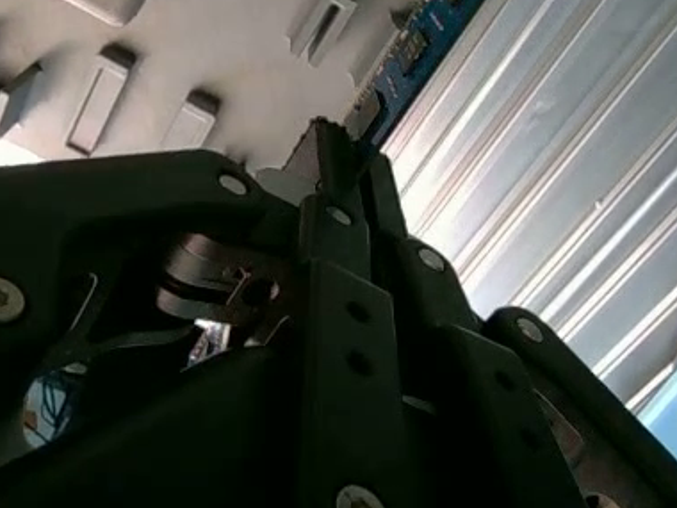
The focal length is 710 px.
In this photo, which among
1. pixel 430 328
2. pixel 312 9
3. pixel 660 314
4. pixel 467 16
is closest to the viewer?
pixel 430 328

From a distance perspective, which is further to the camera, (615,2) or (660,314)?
(660,314)

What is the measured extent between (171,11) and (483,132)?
0.170m

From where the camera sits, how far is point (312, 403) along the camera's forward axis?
3.08 inches

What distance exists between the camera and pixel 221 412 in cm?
8.0

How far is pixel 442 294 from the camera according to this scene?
0.124m

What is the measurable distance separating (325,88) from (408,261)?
0.238m

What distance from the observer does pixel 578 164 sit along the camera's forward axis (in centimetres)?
38.7

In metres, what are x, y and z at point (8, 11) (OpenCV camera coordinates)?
(-0.159, -0.116, 0.324)

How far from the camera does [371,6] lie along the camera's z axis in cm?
33.1

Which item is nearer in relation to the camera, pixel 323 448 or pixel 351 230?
pixel 323 448

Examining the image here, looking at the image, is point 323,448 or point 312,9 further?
point 312,9

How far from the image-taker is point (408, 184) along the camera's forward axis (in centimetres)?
38.8

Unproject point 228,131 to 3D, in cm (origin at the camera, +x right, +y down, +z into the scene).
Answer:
(-5.7, -6.4, 36.2)

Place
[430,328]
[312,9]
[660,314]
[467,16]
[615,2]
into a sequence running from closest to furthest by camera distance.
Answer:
[430,328] → [467,16] → [312,9] → [615,2] → [660,314]

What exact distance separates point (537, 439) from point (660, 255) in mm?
367

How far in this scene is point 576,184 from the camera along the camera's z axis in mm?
393

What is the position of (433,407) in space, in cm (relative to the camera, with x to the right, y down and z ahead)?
(1.3, 2.1, 10.1)

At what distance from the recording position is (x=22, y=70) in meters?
0.340

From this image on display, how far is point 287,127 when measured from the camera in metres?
0.362

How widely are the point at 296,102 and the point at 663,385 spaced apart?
0.274 metres

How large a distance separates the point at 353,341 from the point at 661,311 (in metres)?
0.401

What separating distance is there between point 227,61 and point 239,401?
0.938 feet
